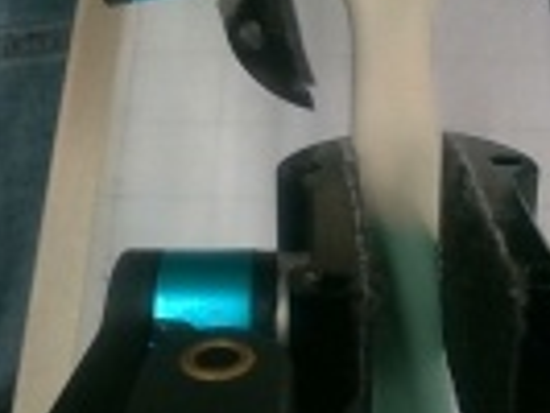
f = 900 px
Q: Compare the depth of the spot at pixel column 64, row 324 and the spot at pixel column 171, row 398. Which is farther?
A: spot at pixel column 64, row 324
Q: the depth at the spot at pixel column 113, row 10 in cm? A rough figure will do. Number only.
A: 24
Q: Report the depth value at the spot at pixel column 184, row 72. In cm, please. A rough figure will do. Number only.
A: 23
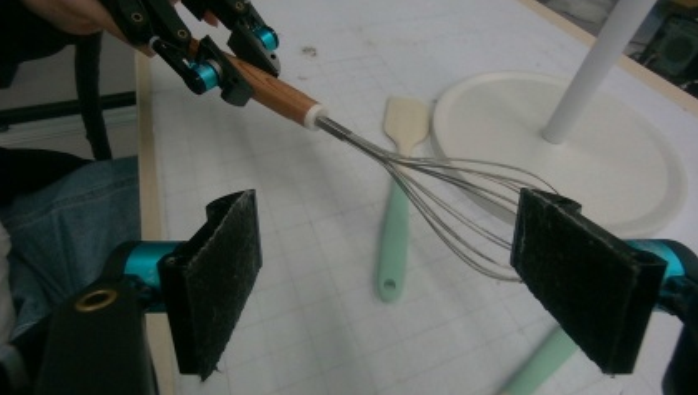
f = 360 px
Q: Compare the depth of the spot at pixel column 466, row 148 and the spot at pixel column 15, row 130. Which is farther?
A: spot at pixel column 15, row 130
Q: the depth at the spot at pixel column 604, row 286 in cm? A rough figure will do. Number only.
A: 7
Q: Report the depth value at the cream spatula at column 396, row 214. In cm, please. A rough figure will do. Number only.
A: 26
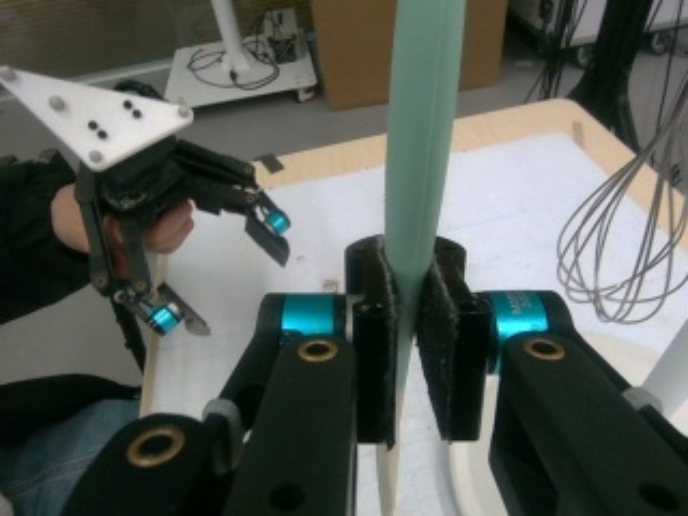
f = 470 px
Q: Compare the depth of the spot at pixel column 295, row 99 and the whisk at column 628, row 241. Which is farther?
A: spot at pixel column 295, row 99
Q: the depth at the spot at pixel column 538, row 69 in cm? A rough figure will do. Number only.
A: 201
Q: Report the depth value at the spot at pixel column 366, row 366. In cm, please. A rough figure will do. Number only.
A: 8
